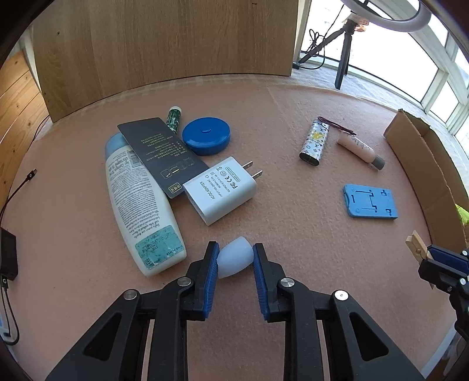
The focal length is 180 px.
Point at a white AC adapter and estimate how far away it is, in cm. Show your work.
Position in the image: (215, 192)
Opposite edges: (193, 206), (246, 171)
Size in pixels = sqrt((246 - 193)^2 + (206 - 171)^2) = 64 px
True size: about 4.8 cm
Distance = focal length * true size / size in pixels = 180 * 4.8 / 64 = 13.5 cm
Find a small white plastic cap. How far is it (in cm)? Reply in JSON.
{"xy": [236, 256], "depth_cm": 11.3}
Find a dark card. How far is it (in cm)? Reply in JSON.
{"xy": [166, 158], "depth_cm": 15.1}
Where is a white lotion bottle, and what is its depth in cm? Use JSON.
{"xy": [147, 224], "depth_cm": 11.4}
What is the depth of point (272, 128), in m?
0.200
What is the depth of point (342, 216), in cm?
15.0
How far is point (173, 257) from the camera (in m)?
0.112
